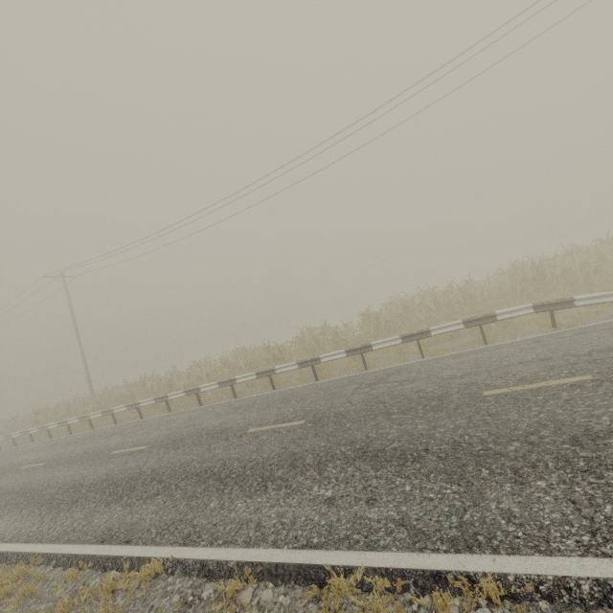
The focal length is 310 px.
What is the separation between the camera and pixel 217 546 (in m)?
4.49

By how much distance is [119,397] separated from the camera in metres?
20.8

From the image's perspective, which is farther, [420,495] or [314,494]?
[314,494]

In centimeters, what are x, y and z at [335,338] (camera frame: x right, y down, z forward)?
(149, 164, 1566)

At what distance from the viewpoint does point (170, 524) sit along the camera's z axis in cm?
539

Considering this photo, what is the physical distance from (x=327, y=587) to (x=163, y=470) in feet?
19.1

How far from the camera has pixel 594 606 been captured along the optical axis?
252cm

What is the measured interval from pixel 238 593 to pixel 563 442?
466 centimetres

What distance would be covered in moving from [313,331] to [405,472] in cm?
1308

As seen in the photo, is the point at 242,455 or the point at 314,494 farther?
the point at 242,455

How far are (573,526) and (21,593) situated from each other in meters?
7.95

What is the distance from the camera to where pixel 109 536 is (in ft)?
18.6

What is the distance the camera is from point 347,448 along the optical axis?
19.1 ft

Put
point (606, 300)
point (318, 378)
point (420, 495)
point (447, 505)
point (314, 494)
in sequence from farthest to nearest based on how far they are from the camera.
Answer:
point (318, 378), point (606, 300), point (314, 494), point (420, 495), point (447, 505)

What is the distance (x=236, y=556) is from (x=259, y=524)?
1.68 feet

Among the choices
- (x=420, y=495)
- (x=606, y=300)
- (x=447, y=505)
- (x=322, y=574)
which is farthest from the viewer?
(x=606, y=300)

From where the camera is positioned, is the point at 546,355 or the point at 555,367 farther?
the point at 546,355

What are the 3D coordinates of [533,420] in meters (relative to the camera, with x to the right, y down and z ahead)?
(3.55, 1.79, 4.80)

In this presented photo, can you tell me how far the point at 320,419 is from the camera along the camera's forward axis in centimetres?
757

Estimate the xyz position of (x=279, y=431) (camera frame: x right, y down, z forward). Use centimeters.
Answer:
(-68, 312, 765)

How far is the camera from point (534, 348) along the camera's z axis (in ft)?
25.4

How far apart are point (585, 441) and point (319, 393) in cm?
667

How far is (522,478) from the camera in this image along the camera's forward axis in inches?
151
